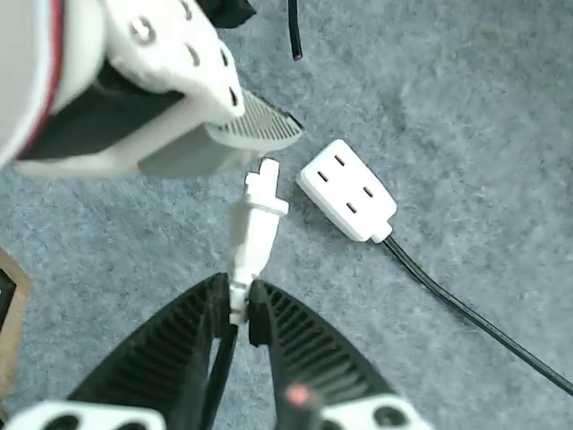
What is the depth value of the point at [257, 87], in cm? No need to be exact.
approx. 25 centimeters
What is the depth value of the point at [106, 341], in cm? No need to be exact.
approx. 22 centimeters
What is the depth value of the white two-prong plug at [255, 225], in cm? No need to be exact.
approx. 12 centimeters
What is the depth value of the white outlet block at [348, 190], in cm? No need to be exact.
approx. 22 centimeters
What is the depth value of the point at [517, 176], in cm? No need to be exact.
approx. 24 centimeters
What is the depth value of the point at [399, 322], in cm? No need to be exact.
approx. 23 centimeters
